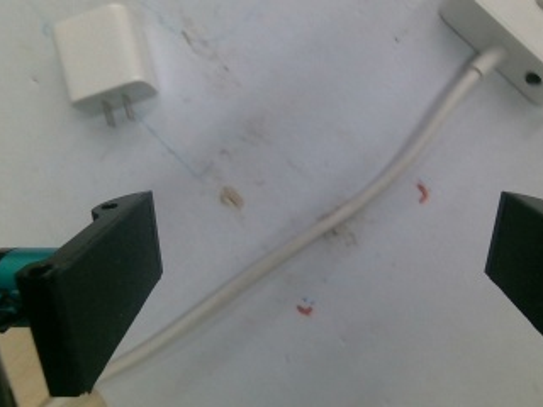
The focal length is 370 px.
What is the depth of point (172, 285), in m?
0.22
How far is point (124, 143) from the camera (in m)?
0.23
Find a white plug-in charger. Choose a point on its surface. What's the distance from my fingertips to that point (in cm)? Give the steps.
Where the fingertips would meet: at (321, 227), depth ≈ 11.4 cm
White plug-in charger: at (100, 46), depth ≈ 20.7 cm
Ahead = object depth − fingertip depth = 20.7 − 11.4 = 9.3 cm
Right of the fingertips ≈ -11.7 cm
Down from the fingertips ≈ -9.7 cm
Straight-line distance = √(ahead² + right² + down²) = √(9.3² + (-11.7)² + (-9.7)²) = 17.8 cm
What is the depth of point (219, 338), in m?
0.22
